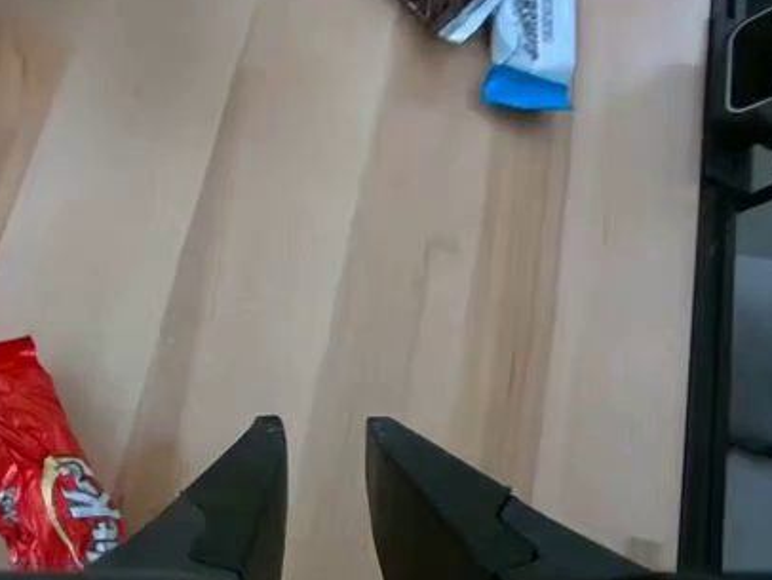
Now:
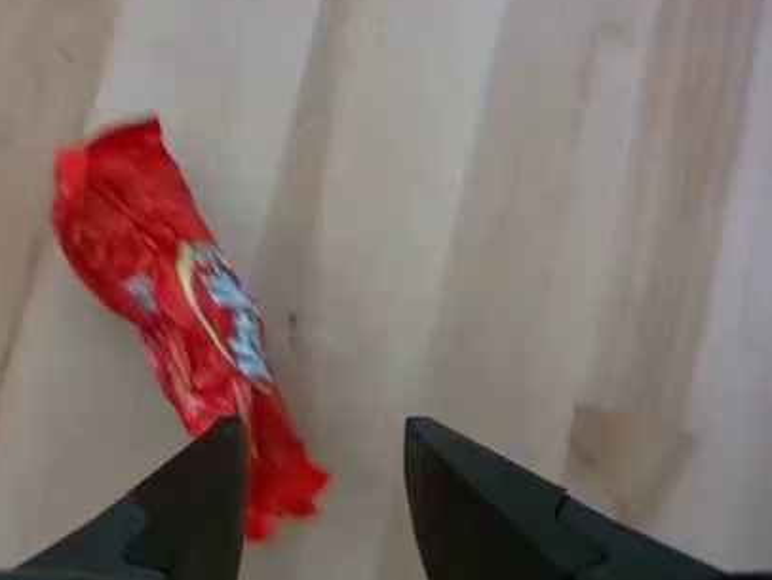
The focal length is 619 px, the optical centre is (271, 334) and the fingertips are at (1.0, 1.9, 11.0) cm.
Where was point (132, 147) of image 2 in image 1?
[4, 365]
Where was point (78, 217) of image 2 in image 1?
out of view
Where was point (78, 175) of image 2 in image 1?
out of view
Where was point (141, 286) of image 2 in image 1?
[5, 498]
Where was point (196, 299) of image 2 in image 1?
[56, 513]
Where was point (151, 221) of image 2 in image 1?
[18, 435]
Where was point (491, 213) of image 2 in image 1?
[342, 406]
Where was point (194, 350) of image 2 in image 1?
[52, 561]
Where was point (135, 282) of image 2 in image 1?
out of view
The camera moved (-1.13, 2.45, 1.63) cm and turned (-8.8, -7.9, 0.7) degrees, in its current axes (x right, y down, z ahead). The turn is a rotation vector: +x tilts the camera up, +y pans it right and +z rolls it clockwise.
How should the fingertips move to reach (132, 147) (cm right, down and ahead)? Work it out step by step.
In image 1: (4, 365)
Lens distortion: small
Corrected for the turn = (4, 365) rotated by (8.8, 7.9, -0.7) degrees = (99, 273)
Disparity in y = 273 − 147 = 126 px
Pixels from centre = 273 − 334 = -61 px
Depth = (focal length × move down − pixels from centre × move ahead) / disparity = (619 × 2.45 − (-61) × 1.63) / 126 = (1516.55 − (-99.43)) / 126 = 1615.98 / 126 = 12.8 cm
Right of the camera = (x − centre x) × depth / focal length = (132 − 271) × 12.8 / 619 = -2.9 cm
Down from the camera = (y − centre y) × depth / focal length = (147 − 334) × 12.8 / 619 = -3.9 cm
From the fingertips = (right, down, depth) − fingertips = (-2.9, -3.9, 12.8) − (1.0, 1.9, 11.0) = (-3.9, -5.8, 1.8) cm
Is that point where the fingertips would close? no
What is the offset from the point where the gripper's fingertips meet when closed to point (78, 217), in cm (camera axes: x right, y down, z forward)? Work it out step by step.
In image 1: out of view, so can't triangulate
Depth ≈ 12.3 cm
Right of the camera = (x − centre x) × depth / focal length = (78 − 271) × 12.3 / 619 = -3.8 cm
Down from the camera = (y − centre y) × depth / focal length = (217 − 334) × 12.3 / 619 = -2.3 cm
From the fingertips = (right, down, depth) − fingertips = (-3.8, -2.3, 12.3) − (1.0, 1.9, 11.0) = (-4.8, -4.2, 1.3) cm
Is that point where the fingertips would close? no
